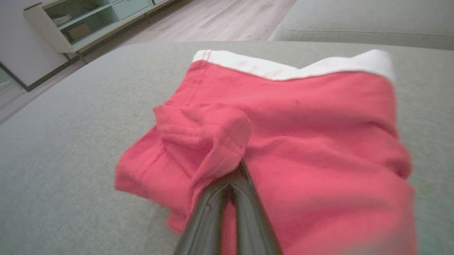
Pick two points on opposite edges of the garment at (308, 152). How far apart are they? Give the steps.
True span ≈ 15.7 cm
Opposite edges: (125, 152), (408, 152)
Span in pixels = 408 - 125 = 283 px
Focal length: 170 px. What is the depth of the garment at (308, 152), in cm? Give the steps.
Distance from the camera = focal length × true span / span in pixels = 170 × 15.7 / 283 = 9.4 cm
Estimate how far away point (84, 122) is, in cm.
22.9
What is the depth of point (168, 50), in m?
0.338
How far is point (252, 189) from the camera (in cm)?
7.2
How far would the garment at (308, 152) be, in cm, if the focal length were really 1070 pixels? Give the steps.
Distance from the camera = focal length × true span / span in pixels = 1070 × 15.7 / 283 = 59.4 cm
